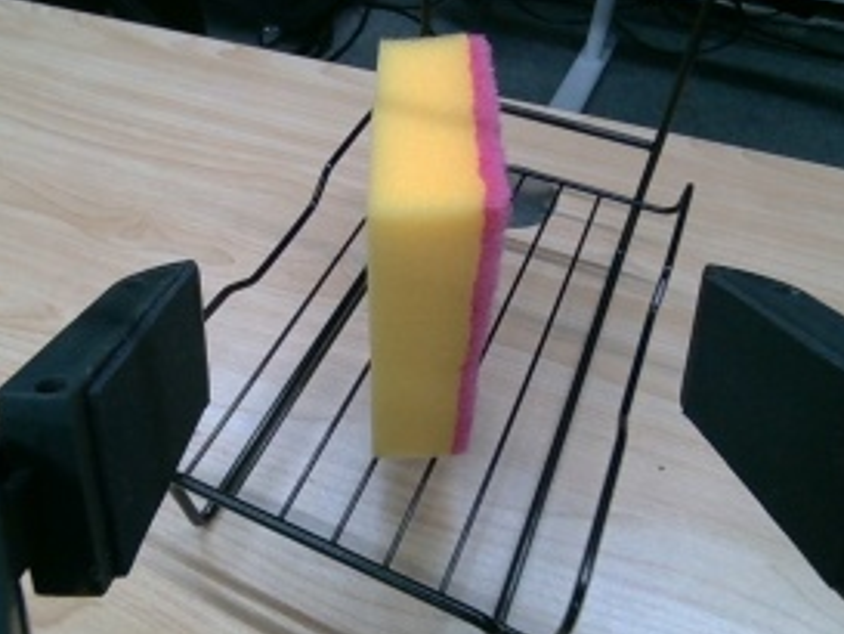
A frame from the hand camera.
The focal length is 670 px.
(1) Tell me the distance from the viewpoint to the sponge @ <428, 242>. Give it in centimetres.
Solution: I'd estimate 14.5 cm.
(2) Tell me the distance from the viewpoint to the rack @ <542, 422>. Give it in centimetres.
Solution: I'd estimate 26.4 cm.
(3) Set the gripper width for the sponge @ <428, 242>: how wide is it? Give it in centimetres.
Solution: Something like 2.9 cm.
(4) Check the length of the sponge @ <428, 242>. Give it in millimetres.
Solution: It comes to about 123 mm.
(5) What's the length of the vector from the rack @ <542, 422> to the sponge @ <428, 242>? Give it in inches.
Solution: Approximately 5.7 in.
